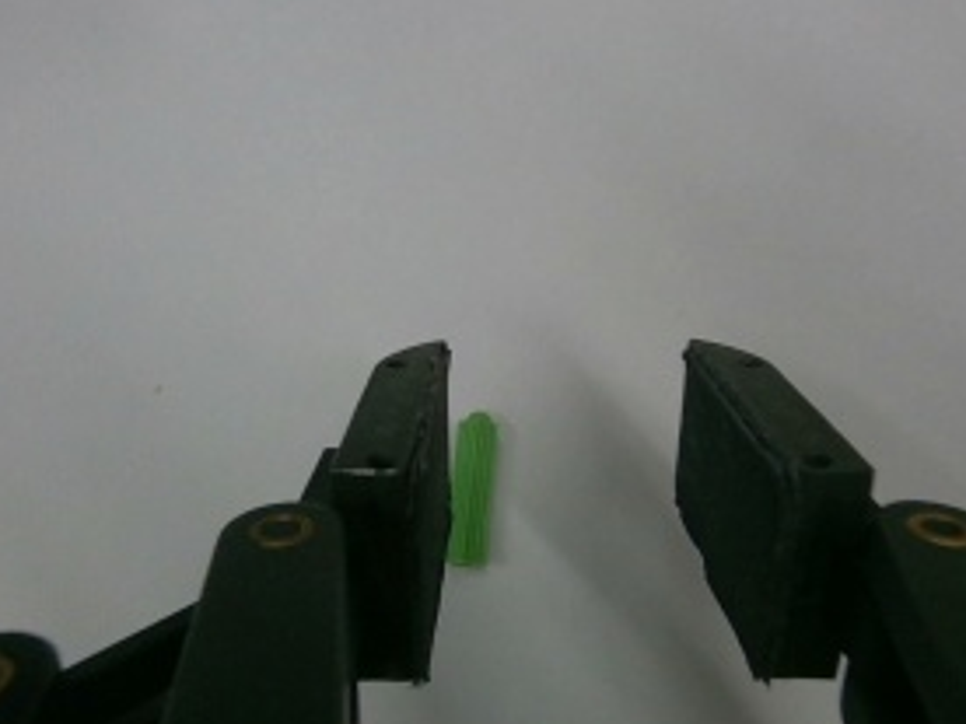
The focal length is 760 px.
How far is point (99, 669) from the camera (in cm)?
6.1
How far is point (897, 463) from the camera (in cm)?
12.8
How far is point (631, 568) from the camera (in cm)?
12.5
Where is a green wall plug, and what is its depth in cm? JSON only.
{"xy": [474, 491], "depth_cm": 12.8}
